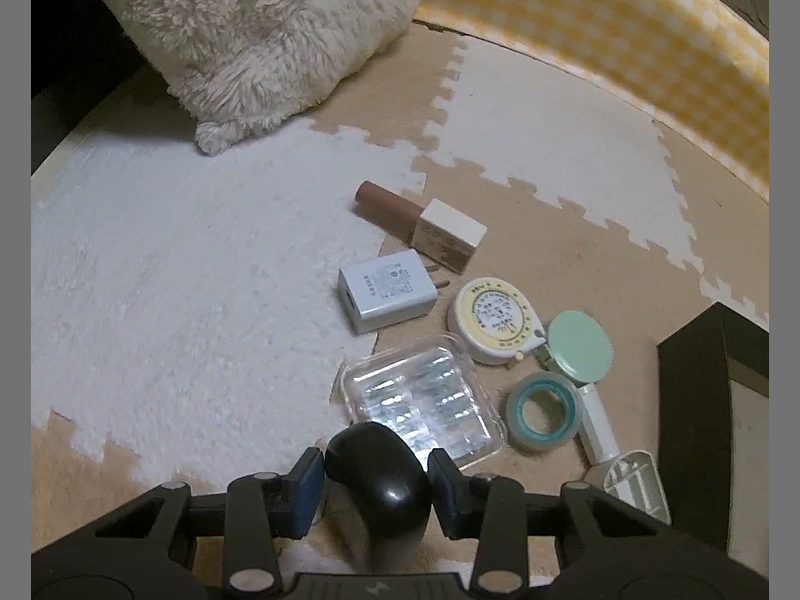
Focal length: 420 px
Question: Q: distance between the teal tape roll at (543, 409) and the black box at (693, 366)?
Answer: Roughly 11.1 cm

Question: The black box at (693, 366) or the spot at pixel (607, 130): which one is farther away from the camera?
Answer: The spot at pixel (607, 130)

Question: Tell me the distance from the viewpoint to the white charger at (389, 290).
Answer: Roughly 22.8 cm

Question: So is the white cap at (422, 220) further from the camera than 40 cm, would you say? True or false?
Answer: False

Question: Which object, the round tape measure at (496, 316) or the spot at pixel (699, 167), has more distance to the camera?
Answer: The spot at pixel (699, 167)

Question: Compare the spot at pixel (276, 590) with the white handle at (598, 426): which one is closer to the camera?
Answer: The spot at pixel (276, 590)

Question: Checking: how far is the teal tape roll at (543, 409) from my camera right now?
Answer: Roughly 23.2 cm

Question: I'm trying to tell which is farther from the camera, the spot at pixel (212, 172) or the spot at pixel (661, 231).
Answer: The spot at pixel (661, 231)

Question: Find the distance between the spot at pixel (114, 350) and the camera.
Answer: Roughly 20.3 cm

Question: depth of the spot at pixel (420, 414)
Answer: Roughly 20.6 cm

